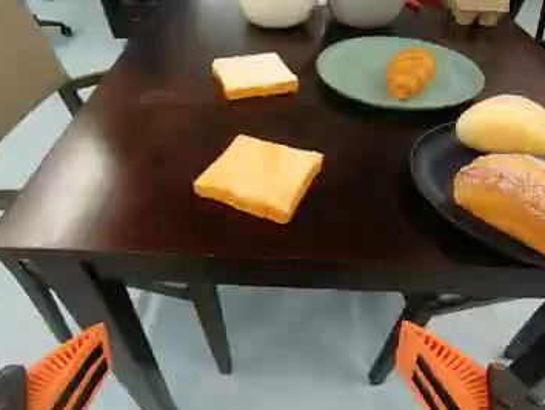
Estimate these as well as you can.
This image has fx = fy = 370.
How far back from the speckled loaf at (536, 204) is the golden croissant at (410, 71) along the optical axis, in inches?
about 9.3 inches
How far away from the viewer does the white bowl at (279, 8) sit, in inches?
about 30.0 inches
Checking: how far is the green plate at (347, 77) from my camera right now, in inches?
about 24.8 inches
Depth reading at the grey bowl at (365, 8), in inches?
about 30.2 inches
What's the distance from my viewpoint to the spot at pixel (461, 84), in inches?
about 24.3 inches
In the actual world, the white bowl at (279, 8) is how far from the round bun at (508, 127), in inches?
about 19.5 inches
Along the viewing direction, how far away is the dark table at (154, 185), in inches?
about 16.6 inches
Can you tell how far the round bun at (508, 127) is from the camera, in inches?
about 17.6 inches
